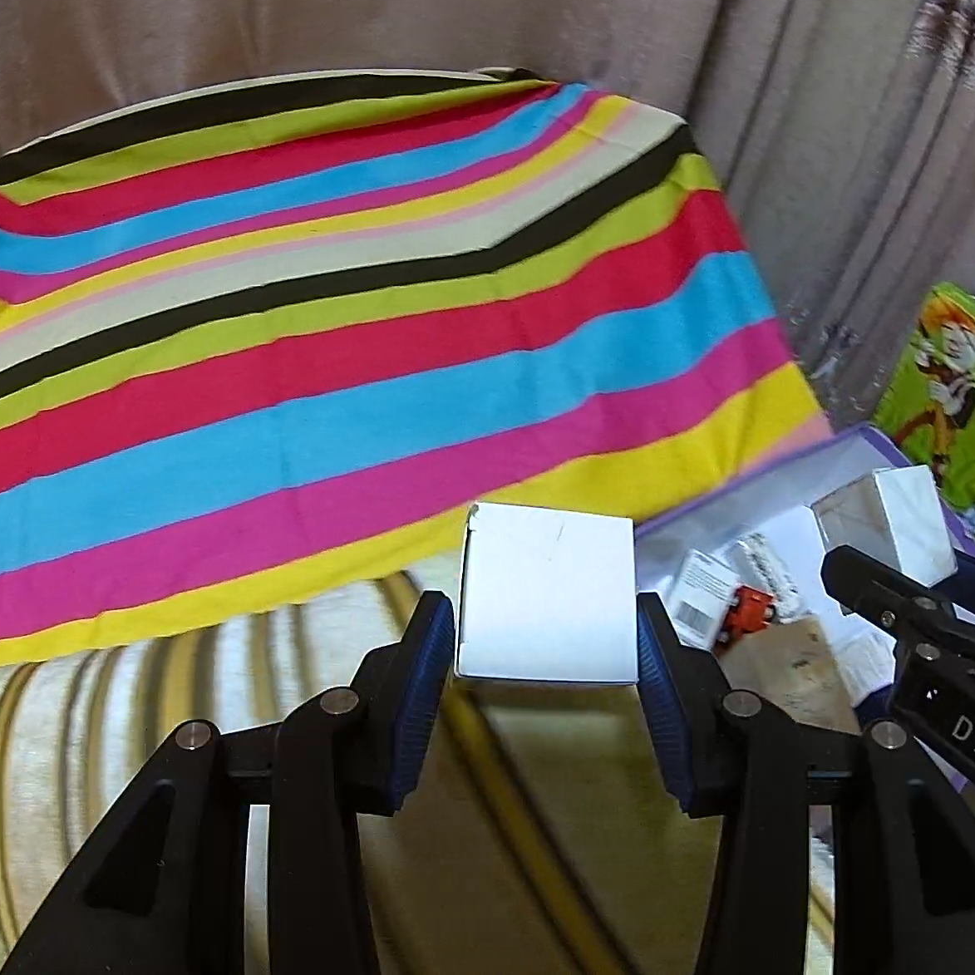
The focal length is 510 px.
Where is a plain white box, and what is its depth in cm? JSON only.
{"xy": [547, 593], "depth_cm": 10.7}
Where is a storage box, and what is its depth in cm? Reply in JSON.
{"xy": [755, 494], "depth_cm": 33.5}
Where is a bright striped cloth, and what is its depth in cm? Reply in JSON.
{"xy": [297, 327], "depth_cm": 32.3}
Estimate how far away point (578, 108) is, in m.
0.495
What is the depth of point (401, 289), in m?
0.371
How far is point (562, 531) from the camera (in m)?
0.114
